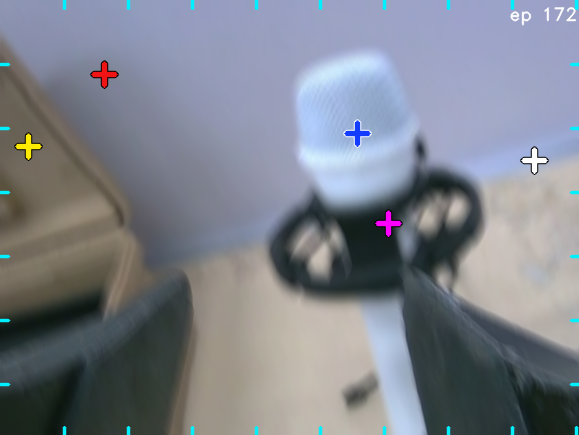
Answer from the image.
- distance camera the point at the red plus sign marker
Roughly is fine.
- 51 cm
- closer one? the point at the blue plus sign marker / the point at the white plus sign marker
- the point at the blue plus sign marker
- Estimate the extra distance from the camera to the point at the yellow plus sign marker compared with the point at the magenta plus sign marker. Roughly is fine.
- 31 cm
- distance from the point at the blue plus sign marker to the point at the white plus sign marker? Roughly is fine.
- 51 cm
